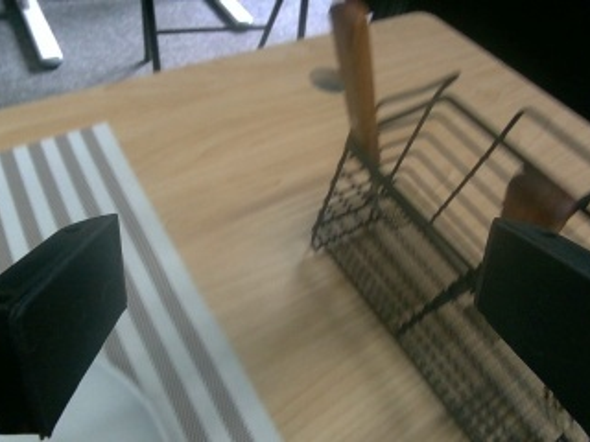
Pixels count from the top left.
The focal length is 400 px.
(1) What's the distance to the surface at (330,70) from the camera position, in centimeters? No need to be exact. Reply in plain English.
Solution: I'd estimate 48 centimeters.
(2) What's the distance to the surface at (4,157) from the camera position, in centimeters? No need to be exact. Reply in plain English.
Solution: I'd estimate 32 centimeters.
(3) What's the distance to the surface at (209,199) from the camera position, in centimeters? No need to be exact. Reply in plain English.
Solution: I'd estimate 33 centimeters.
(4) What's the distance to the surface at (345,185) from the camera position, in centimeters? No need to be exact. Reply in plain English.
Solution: I'd estimate 37 centimeters.
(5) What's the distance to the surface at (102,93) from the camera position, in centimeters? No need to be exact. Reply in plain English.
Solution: I'd estimate 39 centimeters.
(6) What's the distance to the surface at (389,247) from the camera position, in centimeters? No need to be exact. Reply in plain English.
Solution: I'd estimate 34 centimeters.
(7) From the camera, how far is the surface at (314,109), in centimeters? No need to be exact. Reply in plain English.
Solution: Its depth is about 43 centimeters.
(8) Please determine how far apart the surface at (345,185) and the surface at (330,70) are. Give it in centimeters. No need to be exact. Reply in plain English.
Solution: ~18 centimeters
